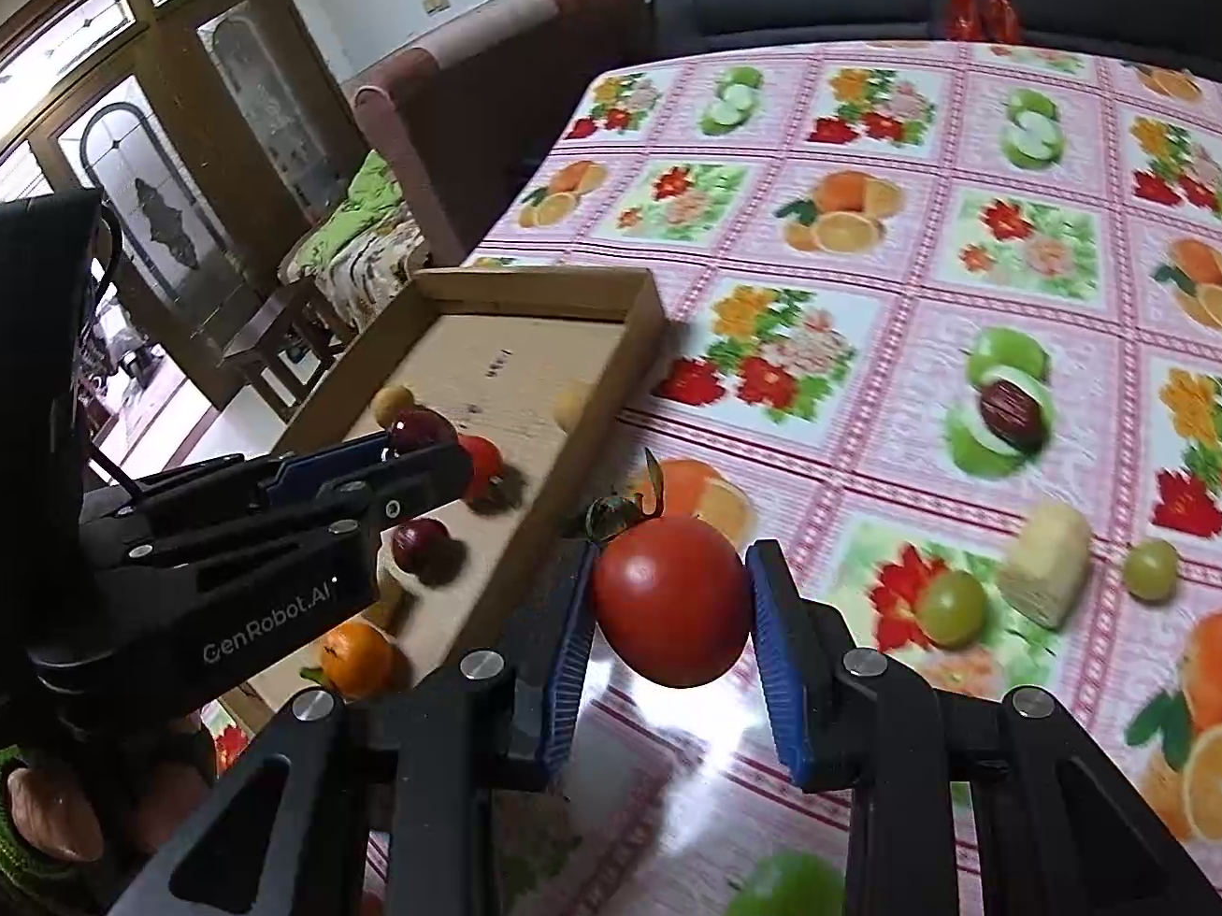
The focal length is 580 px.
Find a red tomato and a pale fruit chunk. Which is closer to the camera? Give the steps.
Red tomato: at (674, 599), depth ≈ 10.3 cm
Pale fruit chunk: at (1046, 560), depth ≈ 15.1 cm
Depths: 10.3 < 15.1
Closer: red tomato
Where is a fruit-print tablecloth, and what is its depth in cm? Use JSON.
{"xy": [887, 289], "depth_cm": 29.0}
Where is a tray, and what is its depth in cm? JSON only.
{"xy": [551, 284], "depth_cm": 34.0}
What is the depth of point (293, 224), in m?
2.57
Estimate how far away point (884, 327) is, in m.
0.28
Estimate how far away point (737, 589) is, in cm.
10.6
